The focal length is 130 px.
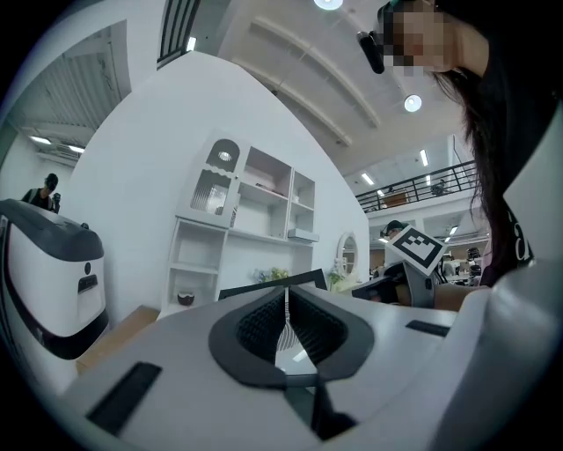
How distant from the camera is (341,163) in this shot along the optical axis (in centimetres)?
543.6

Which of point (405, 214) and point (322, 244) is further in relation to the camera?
point (405, 214)

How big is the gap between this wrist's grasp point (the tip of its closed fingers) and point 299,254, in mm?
1157

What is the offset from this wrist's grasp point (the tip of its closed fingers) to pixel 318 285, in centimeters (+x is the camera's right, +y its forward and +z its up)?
(4.6, 7.8, -4.0)

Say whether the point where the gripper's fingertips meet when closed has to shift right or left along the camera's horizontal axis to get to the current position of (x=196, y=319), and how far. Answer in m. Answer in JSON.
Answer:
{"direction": "left", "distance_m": 0.055}

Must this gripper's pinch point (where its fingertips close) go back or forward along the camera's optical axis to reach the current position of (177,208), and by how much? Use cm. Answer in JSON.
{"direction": "forward", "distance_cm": 48.7}

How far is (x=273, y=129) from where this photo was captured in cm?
143.8

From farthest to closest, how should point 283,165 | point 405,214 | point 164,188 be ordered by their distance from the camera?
point 405,214, point 283,165, point 164,188

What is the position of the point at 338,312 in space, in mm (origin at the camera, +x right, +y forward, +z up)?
(32, 64, -50)

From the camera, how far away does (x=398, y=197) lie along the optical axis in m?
3.721

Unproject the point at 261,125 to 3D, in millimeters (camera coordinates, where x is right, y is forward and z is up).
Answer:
(-248, 1347, 1168)

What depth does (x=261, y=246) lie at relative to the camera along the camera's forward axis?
1131 mm

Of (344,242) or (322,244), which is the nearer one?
(322,244)

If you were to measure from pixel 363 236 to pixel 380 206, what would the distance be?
2908mm

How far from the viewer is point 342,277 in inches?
57.97

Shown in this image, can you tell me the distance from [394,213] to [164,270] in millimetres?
4853

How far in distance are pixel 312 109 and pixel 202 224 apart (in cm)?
567.4

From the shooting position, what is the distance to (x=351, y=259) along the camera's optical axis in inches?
74.69

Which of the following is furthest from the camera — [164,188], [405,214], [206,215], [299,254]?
[405,214]

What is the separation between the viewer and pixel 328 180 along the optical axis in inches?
74.18

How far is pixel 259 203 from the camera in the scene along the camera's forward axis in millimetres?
1165

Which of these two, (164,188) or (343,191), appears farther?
(343,191)

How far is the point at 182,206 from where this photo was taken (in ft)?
2.012

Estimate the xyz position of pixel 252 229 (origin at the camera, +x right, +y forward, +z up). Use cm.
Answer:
(-25.0, 109.7, -4.3)

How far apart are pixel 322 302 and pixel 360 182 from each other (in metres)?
6.793

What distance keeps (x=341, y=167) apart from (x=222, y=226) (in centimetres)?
613.8

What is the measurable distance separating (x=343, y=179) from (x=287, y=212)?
5.645 feet
